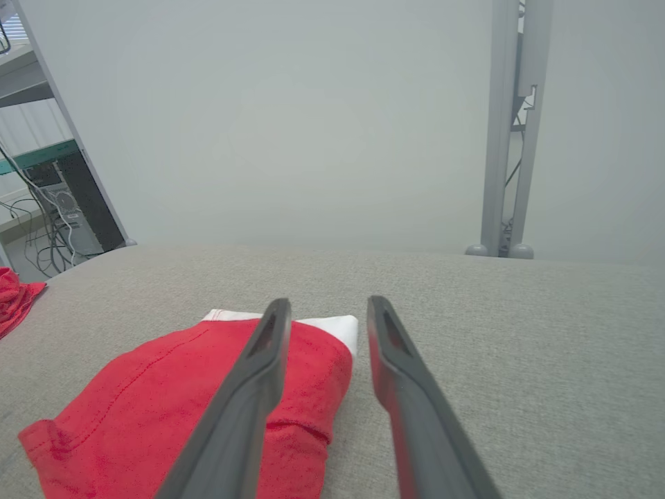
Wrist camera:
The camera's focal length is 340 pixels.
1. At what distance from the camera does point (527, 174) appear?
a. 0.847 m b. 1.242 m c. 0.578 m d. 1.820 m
c. 0.578 m
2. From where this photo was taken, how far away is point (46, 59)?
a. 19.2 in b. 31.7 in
b. 31.7 in
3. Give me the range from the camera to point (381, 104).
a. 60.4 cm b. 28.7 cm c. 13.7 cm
a. 60.4 cm
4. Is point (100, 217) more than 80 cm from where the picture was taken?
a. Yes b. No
a. Yes
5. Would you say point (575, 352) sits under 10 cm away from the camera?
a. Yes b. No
b. No
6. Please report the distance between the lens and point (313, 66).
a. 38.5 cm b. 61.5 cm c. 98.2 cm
b. 61.5 cm
